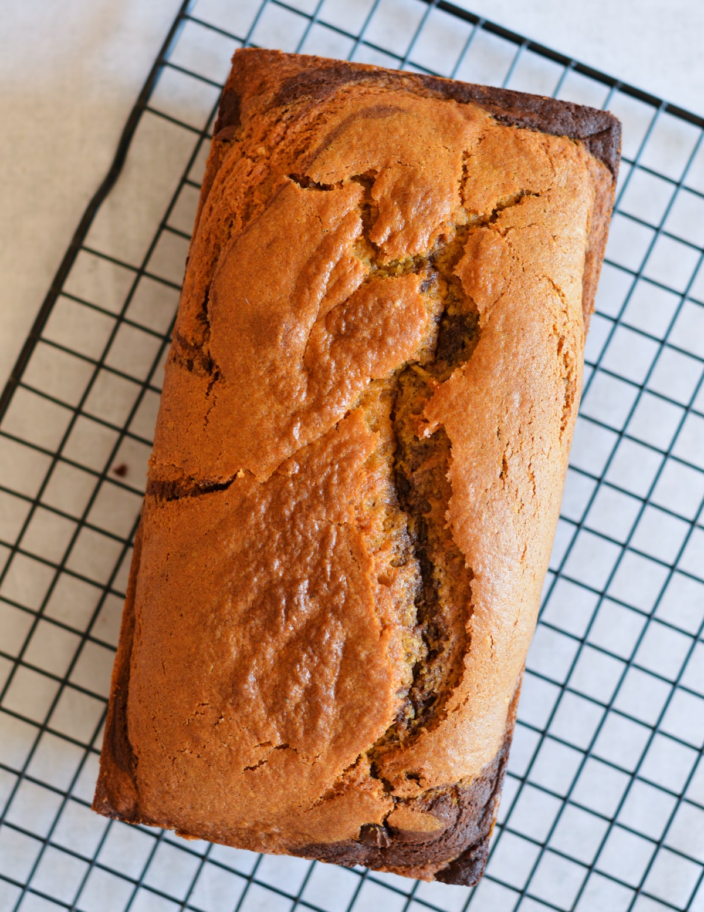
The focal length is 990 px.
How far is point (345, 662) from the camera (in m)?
0.272
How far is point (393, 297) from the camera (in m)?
0.274
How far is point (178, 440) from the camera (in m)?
0.292
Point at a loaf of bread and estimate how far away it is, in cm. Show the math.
Location: (355, 465)
Edge pixels: (285, 848), (432, 82)
Span in pixels = √((432 − 285)² + (848 − 82)²) = 780 px
Real span ≈ 22.0 cm
Depth = focal length × real span ÷ span in pixels = 990 × 22.0 ÷ 780 = 27.9 cm
